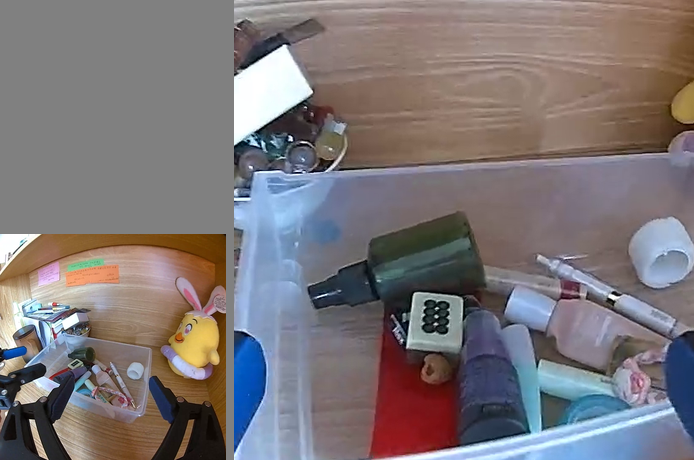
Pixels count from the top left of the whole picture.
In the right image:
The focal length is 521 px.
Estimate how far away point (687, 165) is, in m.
0.304
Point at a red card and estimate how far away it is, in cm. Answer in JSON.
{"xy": [416, 408], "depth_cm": 20.3}
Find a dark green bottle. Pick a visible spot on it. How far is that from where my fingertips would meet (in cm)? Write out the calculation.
Where the fingertips would meet: pixel (465, 328), depth ≈ 13.1 cm
Dark green bottle: pixel (425, 260), depth ≈ 25.2 cm
Ahead = object depth - fingertip depth = 25.2 - 13.1 = 12.1 cm
Right of the fingertips ≈ -2.0 cm
Down from the fingertips ≈ -0.2 cm
Straight-line distance = √(ahead² + right² + down²) = √(12.1² + (-2.0)² + (-0.2)²) = 12.3 cm
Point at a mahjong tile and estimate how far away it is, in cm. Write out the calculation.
Pixel: (437, 321)
Edges: (407, 320), (464, 328)
Span in the image = √((464 - 407)² + (328 - 320)²) = 58 px
True span ≈ 2.6 cm
Distance from the camera = focal length × true span / span in the image = 521 × 2.6 / 58 = 23.4 cm
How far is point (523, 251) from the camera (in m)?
0.317
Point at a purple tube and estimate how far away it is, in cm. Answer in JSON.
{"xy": [488, 375], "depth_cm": 19.2}
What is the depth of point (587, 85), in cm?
41.4
